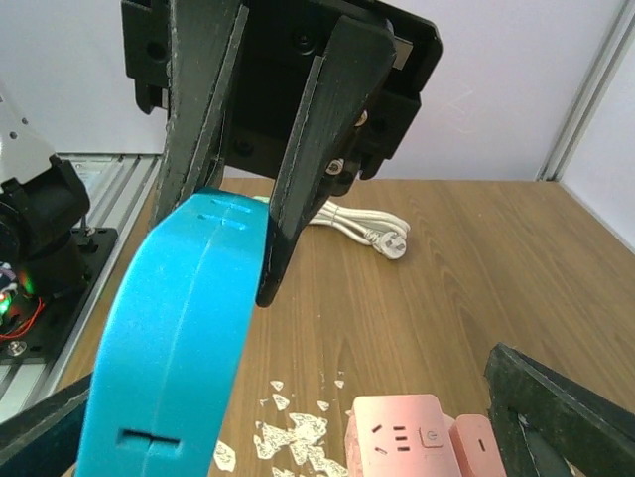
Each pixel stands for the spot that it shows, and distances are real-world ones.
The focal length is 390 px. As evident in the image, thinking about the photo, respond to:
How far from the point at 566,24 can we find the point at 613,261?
1.204ft

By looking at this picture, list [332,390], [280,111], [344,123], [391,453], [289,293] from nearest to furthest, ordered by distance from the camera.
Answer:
[344,123] < [280,111] < [391,453] < [332,390] < [289,293]

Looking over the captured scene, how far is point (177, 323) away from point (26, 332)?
435 millimetres

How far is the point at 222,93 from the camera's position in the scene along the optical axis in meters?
0.090

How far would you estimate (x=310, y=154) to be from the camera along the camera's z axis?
0.300 ft

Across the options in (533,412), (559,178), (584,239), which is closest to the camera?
(533,412)

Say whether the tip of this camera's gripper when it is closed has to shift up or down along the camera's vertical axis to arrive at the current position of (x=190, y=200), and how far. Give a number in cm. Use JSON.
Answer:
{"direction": "up", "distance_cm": 4.1}

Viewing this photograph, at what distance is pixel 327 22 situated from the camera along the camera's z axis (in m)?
0.112

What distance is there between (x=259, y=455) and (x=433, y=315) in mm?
235

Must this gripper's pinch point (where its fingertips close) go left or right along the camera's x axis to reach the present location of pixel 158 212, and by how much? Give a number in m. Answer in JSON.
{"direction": "left", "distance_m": 0.034}

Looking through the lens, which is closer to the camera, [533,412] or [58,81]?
[533,412]

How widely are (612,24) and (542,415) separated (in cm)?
75.8

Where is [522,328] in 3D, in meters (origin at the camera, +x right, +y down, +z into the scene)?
(0.226, 0.098, 0.429)

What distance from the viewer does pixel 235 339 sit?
0.158 feet

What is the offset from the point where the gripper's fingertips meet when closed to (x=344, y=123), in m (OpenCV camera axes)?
(0.006, -0.062, 0.001)

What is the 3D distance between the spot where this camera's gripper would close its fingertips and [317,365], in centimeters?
29.8

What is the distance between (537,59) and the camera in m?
0.621

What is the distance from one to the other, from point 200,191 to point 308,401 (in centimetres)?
30.8

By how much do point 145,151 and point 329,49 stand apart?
66.2 centimetres

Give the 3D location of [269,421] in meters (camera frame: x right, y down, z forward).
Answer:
(-0.043, 0.157, 0.333)

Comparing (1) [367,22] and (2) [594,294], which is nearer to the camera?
(1) [367,22]

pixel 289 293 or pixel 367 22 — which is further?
pixel 289 293

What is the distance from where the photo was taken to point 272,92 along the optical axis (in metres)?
0.134

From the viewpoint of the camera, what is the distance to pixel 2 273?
423mm

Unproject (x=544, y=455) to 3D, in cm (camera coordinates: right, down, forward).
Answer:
(4.7, 4.5, 8.0)

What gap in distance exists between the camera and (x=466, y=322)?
0.433 metres

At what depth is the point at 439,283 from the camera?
18.84 inches
